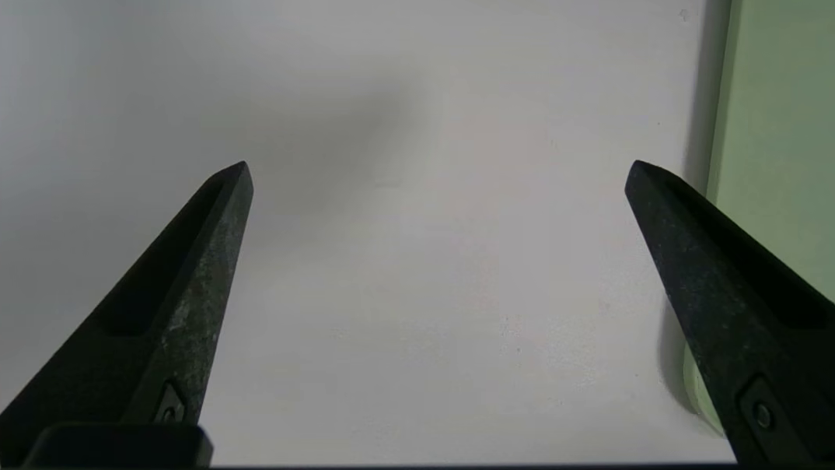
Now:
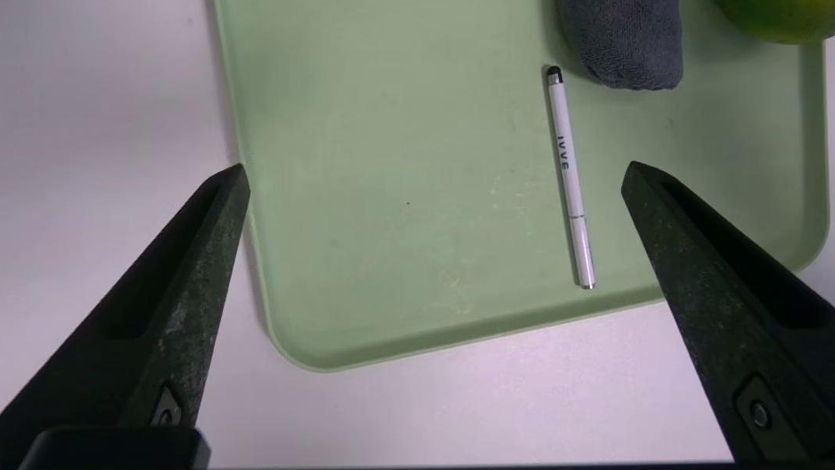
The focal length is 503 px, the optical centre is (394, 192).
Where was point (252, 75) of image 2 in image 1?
[734, 86]
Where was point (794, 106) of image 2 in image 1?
out of view
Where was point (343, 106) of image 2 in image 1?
[821, 145]
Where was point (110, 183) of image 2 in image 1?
[559, 154]
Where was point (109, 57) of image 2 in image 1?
[598, 26]
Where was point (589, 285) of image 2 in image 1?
out of view
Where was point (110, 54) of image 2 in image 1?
[600, 24]
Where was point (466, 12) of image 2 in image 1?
out of view
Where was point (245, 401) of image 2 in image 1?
[619, 450]
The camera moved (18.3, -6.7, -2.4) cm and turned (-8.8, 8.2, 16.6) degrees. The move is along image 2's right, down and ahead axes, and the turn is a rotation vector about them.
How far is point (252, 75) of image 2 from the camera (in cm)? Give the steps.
Match in image 1: (734, 86)
Lens distortion: small
Corrected for the turn = (734, 86) rotated by (8.8, -8.2, -16.6) degrees = (601, -68)
Parallax in x = 601 − 252 = 349 px
Pixels from centre = 601 − 394 = 207 px
Depth = (focal length × move right − pixels from centre × move ahead) ÷ parallax = (503 × 18.3 − 207 × (-2.4)) ÷ 349 = (9204.9 − (-496.8)) ÷ 349 = 9701.7 ÷ 349 = 27.8 cm
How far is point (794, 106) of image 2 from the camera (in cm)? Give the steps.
Match in image 1: out of view, so can't triangulate
Estimated depth ≈ 34.0 cm
